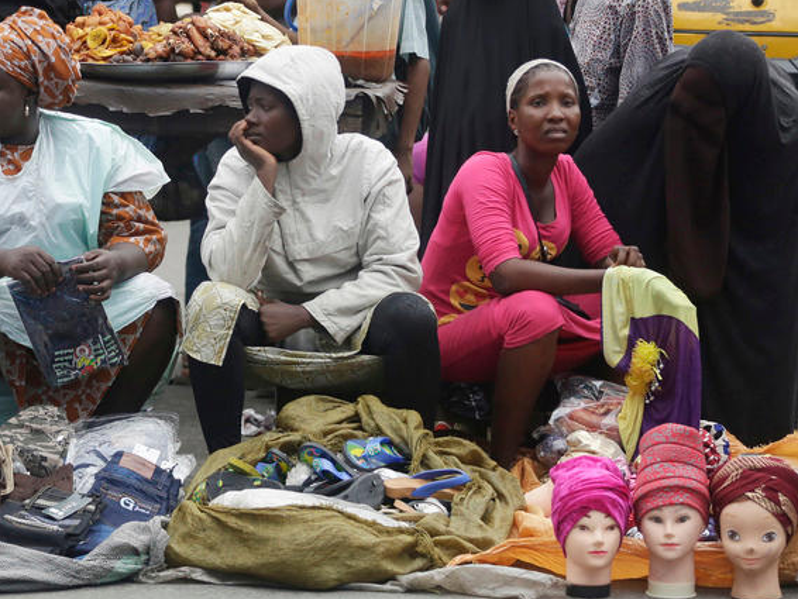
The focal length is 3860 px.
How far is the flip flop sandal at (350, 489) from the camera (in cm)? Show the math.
Opposite edges: (315, 488), (383, 505)
Real size ≈ 17.5 cm
Size in pixels = √((383 - 315)² + (505 - 488)²) = 70 px
Depth = focal length × real size / size in pixels = 3860 × 17.5 / 70 = 965.0 cm
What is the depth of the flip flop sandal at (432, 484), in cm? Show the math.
Opposite edges: (384, 487), (470, 481)
Real size ≈ 21.9 cm
Size in pixels = √((470 - 384)² + (487 - 481)²) = 86 px
Depth = focal length × real size / size in pixels = 3860 × 21.9 / 86 = 983.0 cm
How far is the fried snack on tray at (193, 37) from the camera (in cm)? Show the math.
Opposite edges: (140, 47), (256, 48)
Real size ≈ 35.5 cm
Size in pixels = √((256 - 140)² + (48 - 47)²) = 116 px
Depth = focal length × real size / size in pixels = 3860 × 35.5 / 116 = 1181.3 cm
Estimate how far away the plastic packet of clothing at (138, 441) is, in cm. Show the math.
Opposite edges: (69, 463), (192, 454)
Real size ≈ 33.0 cm
Size in pixels = √((192 - 69)² + (463 - 454)²) = 123 px
Depth = focal length × real size / size in pixels = 3860 × 33.0 / 123 = 1035.6 cm
